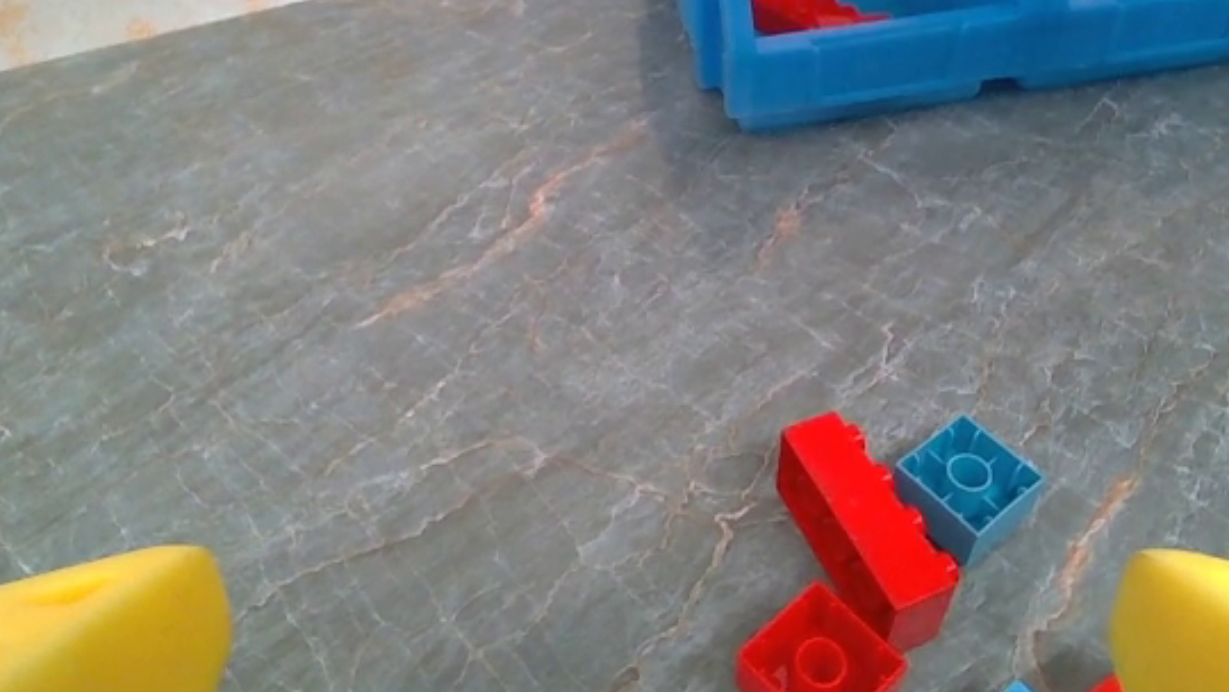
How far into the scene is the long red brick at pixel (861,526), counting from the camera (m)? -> about 0.249 m
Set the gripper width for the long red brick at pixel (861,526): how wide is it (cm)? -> about 3.1 cm
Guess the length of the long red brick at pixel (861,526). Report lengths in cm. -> about 6.8 cm
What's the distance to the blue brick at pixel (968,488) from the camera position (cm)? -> about 26.4 cm
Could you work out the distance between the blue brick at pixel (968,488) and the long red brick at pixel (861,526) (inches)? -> about 1.6 in
